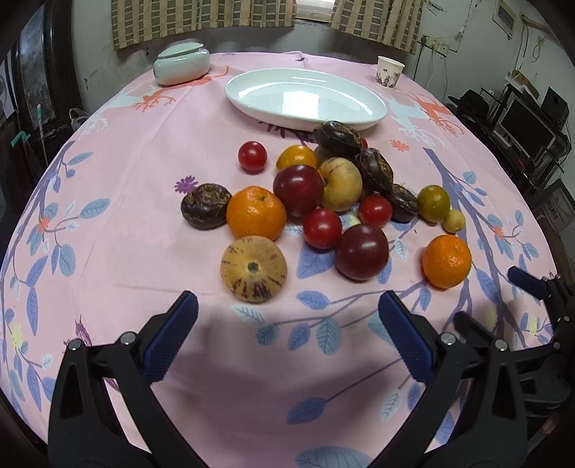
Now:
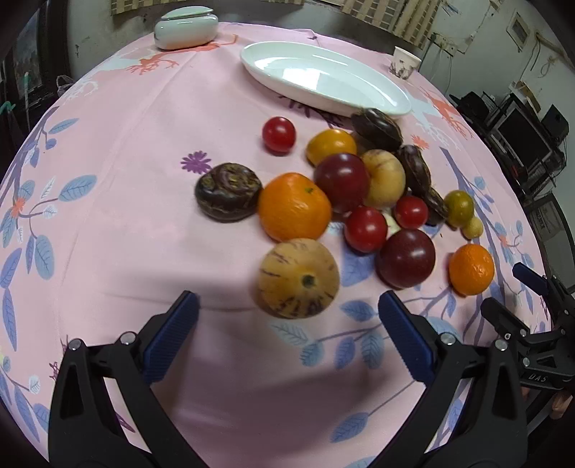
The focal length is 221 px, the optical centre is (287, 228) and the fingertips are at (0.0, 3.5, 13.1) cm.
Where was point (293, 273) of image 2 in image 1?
[240, 261]
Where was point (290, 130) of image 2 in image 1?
[261, 151]
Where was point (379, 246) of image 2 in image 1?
[333, 242]
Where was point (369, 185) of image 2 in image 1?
[324, 189]
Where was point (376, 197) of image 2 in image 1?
[332, 199]
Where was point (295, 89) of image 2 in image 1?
[270, 115]
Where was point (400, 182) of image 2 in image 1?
[353, 183]
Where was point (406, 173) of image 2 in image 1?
[362, 175]
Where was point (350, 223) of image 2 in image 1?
[305, 224]
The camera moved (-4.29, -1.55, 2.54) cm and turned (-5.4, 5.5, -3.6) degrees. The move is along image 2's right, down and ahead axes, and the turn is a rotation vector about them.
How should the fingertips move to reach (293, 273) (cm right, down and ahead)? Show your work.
In image 1: (240, 261)
Lens distortion: small
Without the rotation = (240, 261) rotated by (5.4, -5.5, 3.6) degrees = (216, 237)
Disparity in x = 216 − 293 = -77 px
Pixels from centre = 216 − 287 = -71 px
Depth = (focal length × move right − pixels from centre × move ahead) ÷ disparity = (221 × (-4.29) − (-71) × 2.54) ÷ (-77) = (-948.09 − (-180.34)) ÷ (-77) = -767.75 ÷ (-77) = 10.0 cm
Right of the camera = (x − centre x) × depth ÷ focal length = (293 − 287) × 10.0 ÷ 221 = 0.3 cm
Down from the camera = (y − centre y) × depth ÷ focal length = (273 − 228) × 10.0 ÷ 221 = 2.0 cm
Offset = (right, down, depth) − fingertips = (0.3, 2.0, 10.0) − (0.0, 3.5, 13.1) = (0.3, -1.5, -3.1) cm
Between the fingers? no
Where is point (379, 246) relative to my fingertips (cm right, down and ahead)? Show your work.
In image 1: (333, 242)
Lens distortion: too large to triangulate
Depth by eye ≈ 13.7 cm
Right of the camera ≈ 6.1 cm
Down from the camera ≈ 1.2 cm
Offset = (right, down, depth) − fingertips = (6.1, 1.2, 13.7) − (0.0, 3.5, 13.1) = (6.1, -2.3, 0.6) cm
Between the fingers? no
